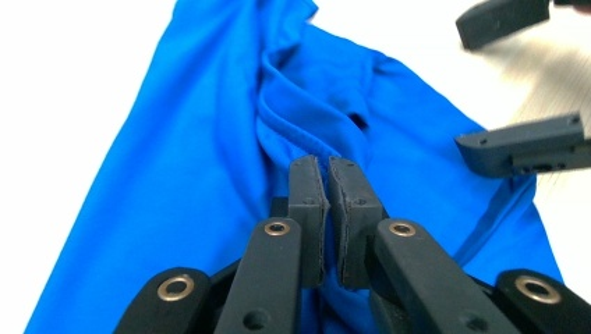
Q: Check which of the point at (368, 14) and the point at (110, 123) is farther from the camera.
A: The point at (368, 14)
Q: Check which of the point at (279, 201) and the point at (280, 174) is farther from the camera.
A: The point at (280, 174)
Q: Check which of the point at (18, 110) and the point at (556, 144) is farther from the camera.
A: The point at (18, 110)
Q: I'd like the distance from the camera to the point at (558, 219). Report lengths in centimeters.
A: Approximately 13.8cm
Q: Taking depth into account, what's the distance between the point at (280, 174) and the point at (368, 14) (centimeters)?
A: Approximately 13.1cm
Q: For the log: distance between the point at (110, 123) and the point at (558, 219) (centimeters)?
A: Approximately 22.2cm
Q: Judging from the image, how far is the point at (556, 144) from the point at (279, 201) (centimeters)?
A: Approximately 10.2cm
